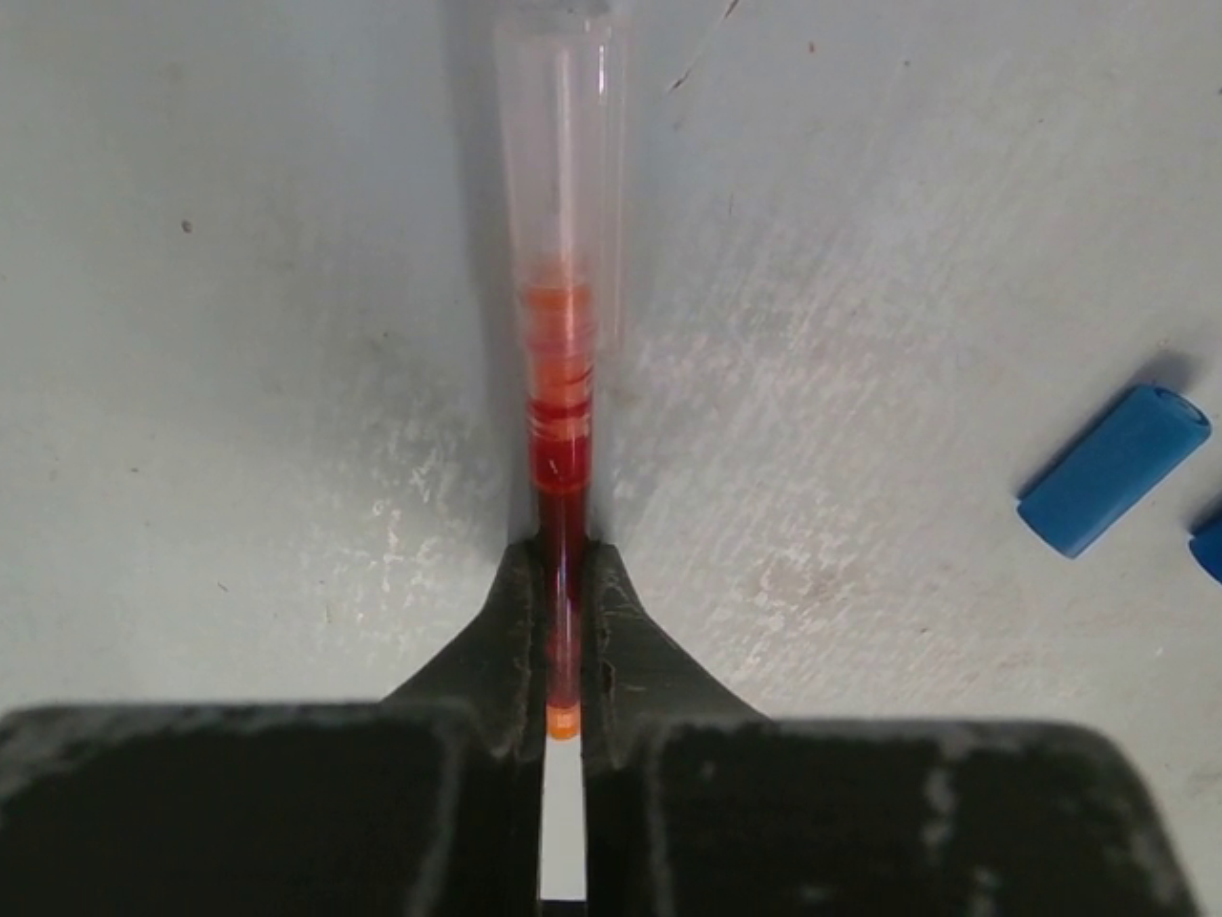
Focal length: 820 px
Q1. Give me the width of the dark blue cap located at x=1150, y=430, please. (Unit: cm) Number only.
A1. 1.3

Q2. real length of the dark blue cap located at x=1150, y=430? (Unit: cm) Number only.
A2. 3.1

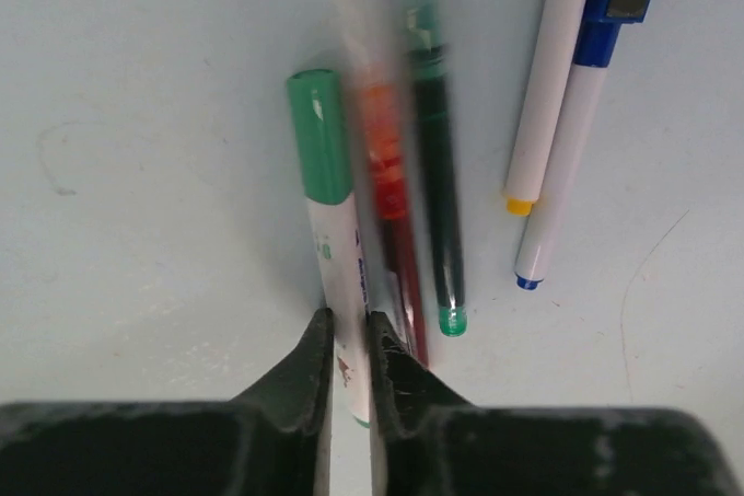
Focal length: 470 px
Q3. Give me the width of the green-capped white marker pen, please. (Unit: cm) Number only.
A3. 1.2

